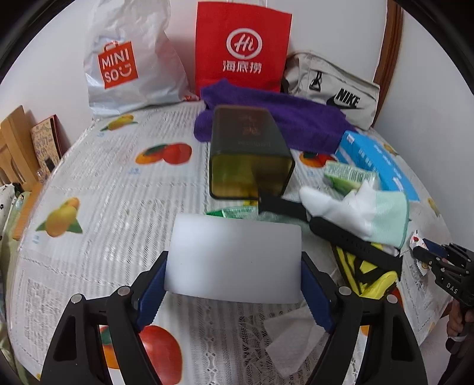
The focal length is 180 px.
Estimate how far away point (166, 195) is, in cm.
19.3
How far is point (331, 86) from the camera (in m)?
0.36
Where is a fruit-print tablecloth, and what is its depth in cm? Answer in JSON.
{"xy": [98, 189], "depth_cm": 18.7}
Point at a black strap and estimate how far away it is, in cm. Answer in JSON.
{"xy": [350, 240], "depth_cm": 15.0}
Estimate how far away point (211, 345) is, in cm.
10.6
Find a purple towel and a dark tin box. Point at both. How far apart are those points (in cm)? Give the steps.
Purple towel: pixel (281, 118), depth ≈ 31.8 cm
Dark tin box: pixel (249, 157), depth ≈ 15.6 cm
Gap across the image ≈ 15.0 cm
Depth gap = 31.8 − 15.6 = 16.2 cm
Total distance = √(gap across the image² + depth gap²) = √(15.0² + 16.2²) = 22.1 cm
